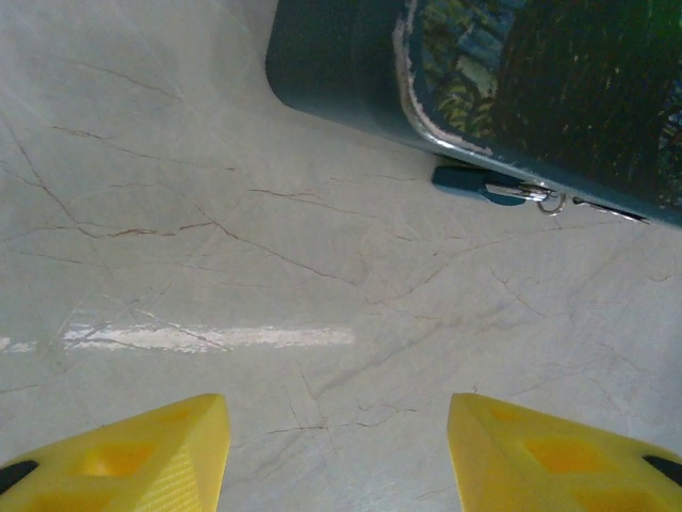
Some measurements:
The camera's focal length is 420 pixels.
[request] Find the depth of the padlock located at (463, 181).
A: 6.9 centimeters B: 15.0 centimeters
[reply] B
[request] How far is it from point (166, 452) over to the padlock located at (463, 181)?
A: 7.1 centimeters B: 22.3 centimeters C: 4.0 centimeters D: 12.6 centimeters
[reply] D
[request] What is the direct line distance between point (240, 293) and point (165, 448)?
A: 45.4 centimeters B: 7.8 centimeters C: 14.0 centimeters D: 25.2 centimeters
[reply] B
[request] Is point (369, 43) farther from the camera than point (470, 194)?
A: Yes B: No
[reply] B
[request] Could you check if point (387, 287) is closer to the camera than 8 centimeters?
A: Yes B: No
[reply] B
